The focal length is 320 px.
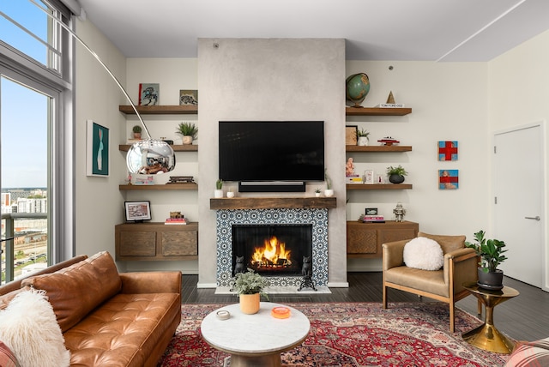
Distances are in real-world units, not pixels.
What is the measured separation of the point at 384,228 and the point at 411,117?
1.82 metres

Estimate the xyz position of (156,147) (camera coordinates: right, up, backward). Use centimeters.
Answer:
(-62, 19, -171)

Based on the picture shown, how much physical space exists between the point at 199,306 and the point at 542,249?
4239 millimetres

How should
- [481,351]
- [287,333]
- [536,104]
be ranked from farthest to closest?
[536,104] > [481,351] > [287,333]

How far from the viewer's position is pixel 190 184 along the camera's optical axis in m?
4.54

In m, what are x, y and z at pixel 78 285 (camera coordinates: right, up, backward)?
(-1.28, -0.67, -2.11)

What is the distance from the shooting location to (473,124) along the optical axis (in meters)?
5.01

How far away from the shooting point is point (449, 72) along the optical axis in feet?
16.5

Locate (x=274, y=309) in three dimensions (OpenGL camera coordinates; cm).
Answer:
(0, -88, -227)

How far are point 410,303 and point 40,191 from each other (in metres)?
3.94

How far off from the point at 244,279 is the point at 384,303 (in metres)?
1.85

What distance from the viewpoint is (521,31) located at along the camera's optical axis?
4.02m

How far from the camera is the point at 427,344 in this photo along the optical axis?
8.69 feet

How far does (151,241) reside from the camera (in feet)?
14.4

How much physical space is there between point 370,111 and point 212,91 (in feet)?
7.36

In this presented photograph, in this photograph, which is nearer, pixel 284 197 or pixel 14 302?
pixel 14 302

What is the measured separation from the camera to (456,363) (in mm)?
2371

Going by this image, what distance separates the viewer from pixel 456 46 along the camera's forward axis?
14.6 feet

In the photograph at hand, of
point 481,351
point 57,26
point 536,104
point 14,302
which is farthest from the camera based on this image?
point 536,104

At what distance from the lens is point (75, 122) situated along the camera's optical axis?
3416 millimetres

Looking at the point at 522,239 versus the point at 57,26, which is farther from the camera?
the point at 522,239

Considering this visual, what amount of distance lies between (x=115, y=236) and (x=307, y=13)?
3.71 meters

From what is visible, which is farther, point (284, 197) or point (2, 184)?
point (284, 197)
